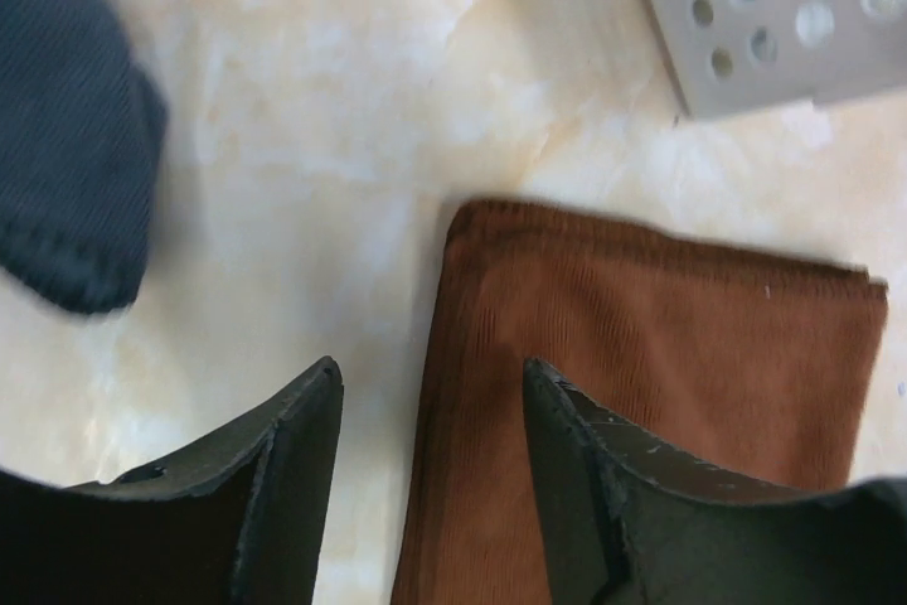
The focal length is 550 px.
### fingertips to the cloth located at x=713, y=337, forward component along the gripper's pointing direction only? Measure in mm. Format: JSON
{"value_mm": 21}

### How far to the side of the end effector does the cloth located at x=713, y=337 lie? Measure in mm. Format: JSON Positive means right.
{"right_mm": 90}

